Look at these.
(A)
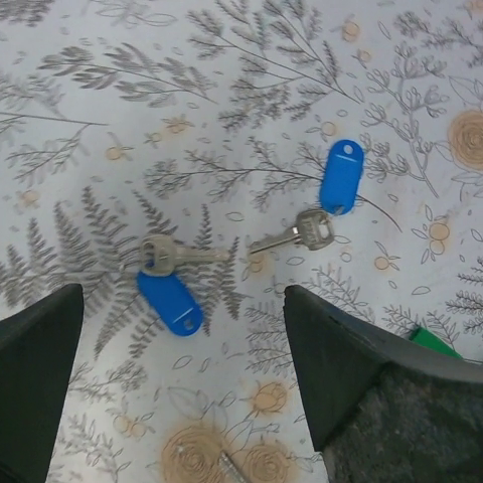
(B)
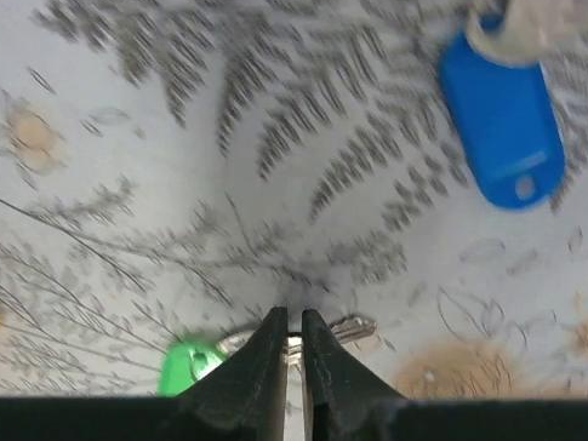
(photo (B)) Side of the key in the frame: right.
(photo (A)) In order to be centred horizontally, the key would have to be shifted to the right.
